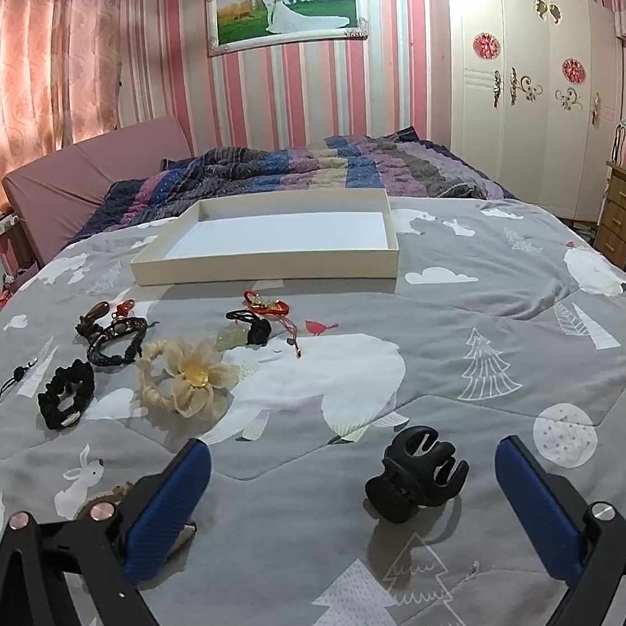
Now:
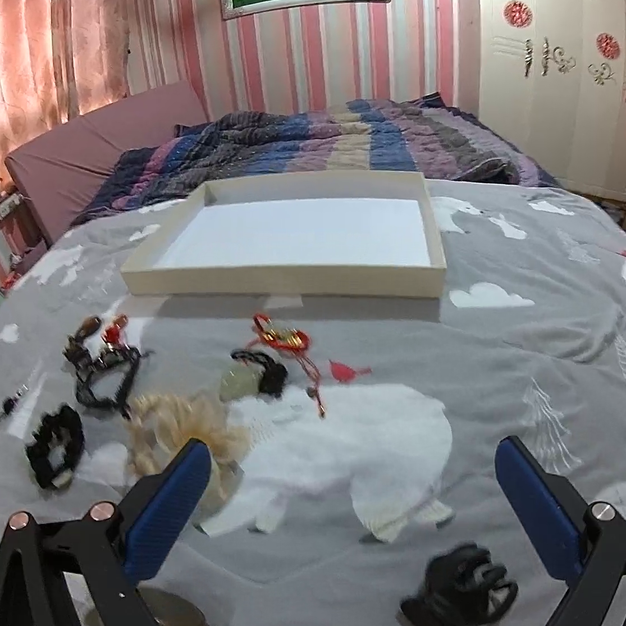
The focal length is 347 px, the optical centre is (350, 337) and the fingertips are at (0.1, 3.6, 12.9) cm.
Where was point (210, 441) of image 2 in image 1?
[207, 373]
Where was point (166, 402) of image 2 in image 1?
[171, 346]
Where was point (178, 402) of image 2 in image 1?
[181, 344]
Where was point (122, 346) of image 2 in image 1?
[131, 317]
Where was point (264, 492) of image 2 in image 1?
[250, 410]
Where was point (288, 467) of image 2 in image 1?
[271, 391]
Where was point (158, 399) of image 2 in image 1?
[164, 344]
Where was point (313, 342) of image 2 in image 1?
[292, 308]
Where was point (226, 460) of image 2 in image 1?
[219, 387]
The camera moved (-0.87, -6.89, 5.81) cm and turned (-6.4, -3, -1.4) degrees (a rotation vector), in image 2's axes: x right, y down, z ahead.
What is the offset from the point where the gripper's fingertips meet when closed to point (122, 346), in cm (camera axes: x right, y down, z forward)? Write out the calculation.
Same point in image 1: (131, 317)
Lens distortion: too large to triangulate
Depth by eye ≈ 25.9 cm
Right of the camera ≈ -20.2 cm
Down from the camera ≈ 0.8 cm
Offset = (right, down, depth) − fingertips = (-20.2, 0.8, 25.9) − (0.1, 3.6, 12.9) = (-20.3, -2.8, 13.0) cm
Between the fingers? no
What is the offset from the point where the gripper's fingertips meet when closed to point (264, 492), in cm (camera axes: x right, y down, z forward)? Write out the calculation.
Same point in image 1: (250, 410)
Lens distortion: too large to triangulate
Depth by eye ≈ 18.8 cm
Right of the camera ≈ -5.2 cm
Down from the camera ≈ 9.3 cm
Offset = (right, down, depth) − fingertips = (-5.2, 9.3, 18.8) − (0.1, 3.6, 12.9) = (-5.3, 5.7, 5.9) cm
Between the fingers? no
